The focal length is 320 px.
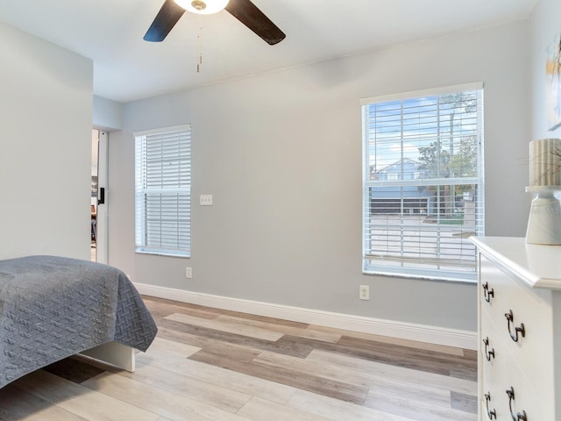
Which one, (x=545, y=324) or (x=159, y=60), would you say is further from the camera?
(x=159, y=60)

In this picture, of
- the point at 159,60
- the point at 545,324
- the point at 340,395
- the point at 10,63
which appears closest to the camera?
the point at 545,324

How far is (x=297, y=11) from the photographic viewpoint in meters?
2.13

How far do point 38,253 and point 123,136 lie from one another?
6.43 feet

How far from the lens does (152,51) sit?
2705mm

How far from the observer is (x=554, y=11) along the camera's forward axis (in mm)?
1766

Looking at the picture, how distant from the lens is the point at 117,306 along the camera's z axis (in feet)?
6.31

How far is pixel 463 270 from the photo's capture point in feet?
8.05

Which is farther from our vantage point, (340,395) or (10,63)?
(10,63)

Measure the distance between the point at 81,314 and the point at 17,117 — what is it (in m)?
1.67

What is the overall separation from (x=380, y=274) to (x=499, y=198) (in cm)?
103

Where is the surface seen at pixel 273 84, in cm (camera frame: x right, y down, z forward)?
(-6, -121, 308)

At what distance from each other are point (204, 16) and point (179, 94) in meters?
1.58

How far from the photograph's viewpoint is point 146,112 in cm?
386

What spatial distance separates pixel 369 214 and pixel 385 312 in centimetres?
82

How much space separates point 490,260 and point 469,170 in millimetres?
1427

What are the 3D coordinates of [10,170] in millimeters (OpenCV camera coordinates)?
(-1996, -294, 2367)

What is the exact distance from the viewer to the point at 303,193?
295 cm

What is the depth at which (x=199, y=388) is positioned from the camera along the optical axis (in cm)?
187

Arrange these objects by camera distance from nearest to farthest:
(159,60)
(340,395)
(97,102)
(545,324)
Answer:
(545,324) → (340,395) → (159,60) → (97,102)

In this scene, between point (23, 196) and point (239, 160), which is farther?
point (239, 160)

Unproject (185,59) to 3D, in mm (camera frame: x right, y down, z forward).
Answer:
(-847, -1347, 2857)

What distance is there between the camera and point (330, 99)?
9.30ft
